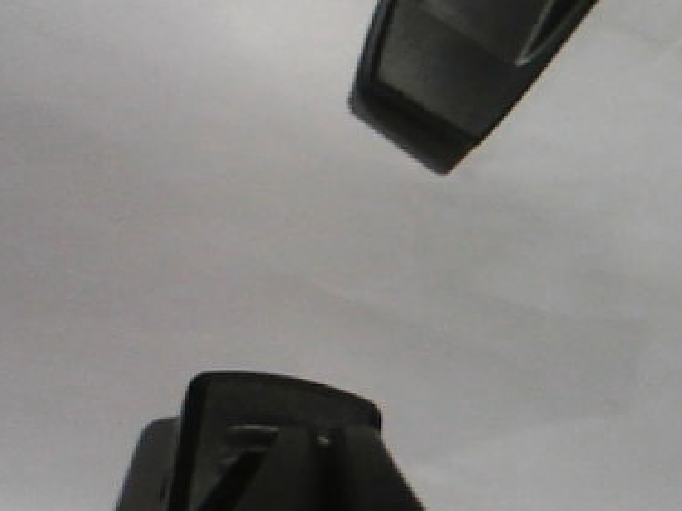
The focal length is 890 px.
1. At what distance from the camera does the surface at (213,240) appear? I need it in metres. No need to be exact. Number only.
0.20
2. Is the surface at (336,274) nearer to the camera than the surface at (176,464), or the other way round?
surface at (176,464)
3. Guess how far the surface at (557,129) is from the lens. I need it in metres. No need to be exact. Number only.
0.24
4. Estimate how far the surface at (646,221) lies from the surface at (171,91) in the physical scene. I need it in metres. No need to be exact. Number only.
0.13
5. Figure out whether the surface at (646,221) or the surface at (213,341) is nearer the camera.
surface at (213,341)
6. Determine the distance from the surface at (213,240) to the surface at (176,464). I need it in metres. No need to be exact. Number only.
0.07
